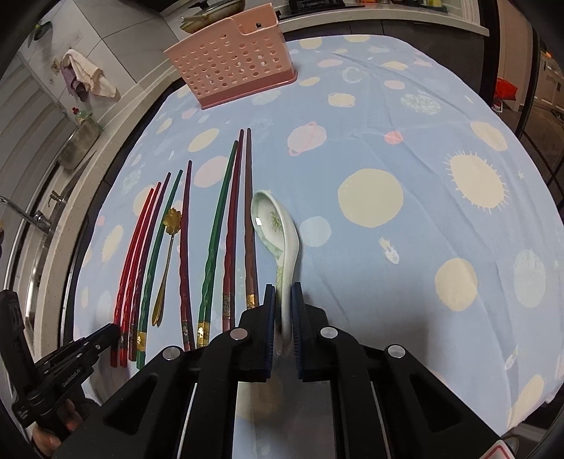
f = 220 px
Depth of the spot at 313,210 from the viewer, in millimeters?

The camera is 164 mm from the spot at 313,210.

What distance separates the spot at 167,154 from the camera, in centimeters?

Roughly 29.7 cm from the viewpoint.

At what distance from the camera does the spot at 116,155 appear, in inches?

15.9 in or so.

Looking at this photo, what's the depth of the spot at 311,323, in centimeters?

Its depth is about 8.1 cm.

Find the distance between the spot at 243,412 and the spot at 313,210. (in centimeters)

Close to 15.7 cm.

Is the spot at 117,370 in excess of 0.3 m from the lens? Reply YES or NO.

NO

